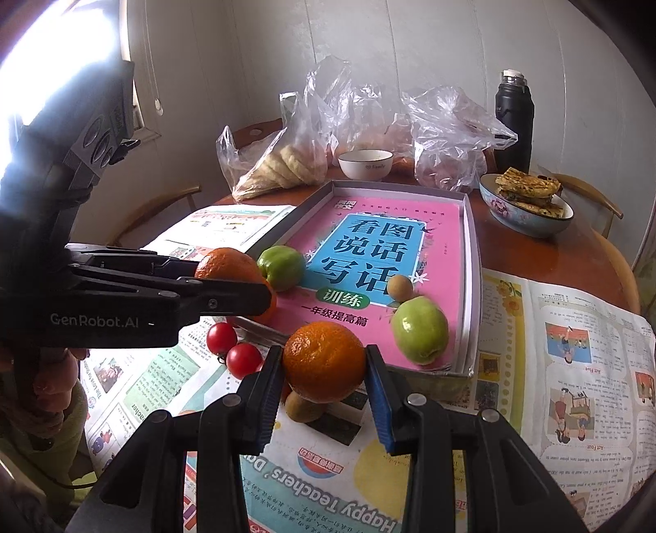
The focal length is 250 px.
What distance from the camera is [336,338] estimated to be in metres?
0.105

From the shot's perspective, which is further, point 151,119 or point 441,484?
point 151,119

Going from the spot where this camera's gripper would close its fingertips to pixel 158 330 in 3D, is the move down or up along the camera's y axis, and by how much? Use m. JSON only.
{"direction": "up", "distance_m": 0.021}

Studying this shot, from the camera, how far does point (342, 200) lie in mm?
402

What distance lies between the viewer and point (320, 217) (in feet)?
1.197

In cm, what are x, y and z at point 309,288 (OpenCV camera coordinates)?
(-1.6, 0.2, 24.8)

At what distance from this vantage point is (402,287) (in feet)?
0.679

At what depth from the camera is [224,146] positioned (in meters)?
0.429

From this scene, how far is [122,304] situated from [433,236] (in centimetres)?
31.1

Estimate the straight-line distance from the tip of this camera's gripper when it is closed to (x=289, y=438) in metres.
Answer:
0.073

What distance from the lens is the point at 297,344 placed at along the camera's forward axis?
0.107 metres

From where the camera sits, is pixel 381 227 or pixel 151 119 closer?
pixel 381 227

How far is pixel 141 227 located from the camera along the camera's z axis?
83.1 cm

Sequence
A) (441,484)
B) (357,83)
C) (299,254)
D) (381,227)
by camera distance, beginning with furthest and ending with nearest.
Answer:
(357,83) → (381,227) → (299,254) → (441,484)

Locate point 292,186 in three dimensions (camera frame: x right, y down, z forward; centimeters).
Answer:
(-7.2, -21.6, 50.9)

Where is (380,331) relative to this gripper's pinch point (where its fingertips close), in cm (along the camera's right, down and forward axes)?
(4.3, -0.1, 6.8)

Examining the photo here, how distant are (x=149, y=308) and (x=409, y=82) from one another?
123.1 centimetres

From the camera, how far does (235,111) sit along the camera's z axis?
3.603 ft

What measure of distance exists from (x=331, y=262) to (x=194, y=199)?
105.6 centimetres

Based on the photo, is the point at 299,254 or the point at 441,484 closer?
the point at 441,484

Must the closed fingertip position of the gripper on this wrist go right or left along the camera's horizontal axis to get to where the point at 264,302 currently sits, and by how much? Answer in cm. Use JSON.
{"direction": "left", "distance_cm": 3.5}

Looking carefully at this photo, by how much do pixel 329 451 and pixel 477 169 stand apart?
0.480 meters

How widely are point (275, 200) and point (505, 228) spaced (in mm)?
426

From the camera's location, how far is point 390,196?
14.85 inches

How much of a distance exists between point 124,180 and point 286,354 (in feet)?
3.641

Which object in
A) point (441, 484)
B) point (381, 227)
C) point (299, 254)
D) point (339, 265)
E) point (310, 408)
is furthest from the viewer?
point (381, 227)

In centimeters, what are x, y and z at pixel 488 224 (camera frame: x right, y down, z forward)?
(25.3, -9.6, 32.2)
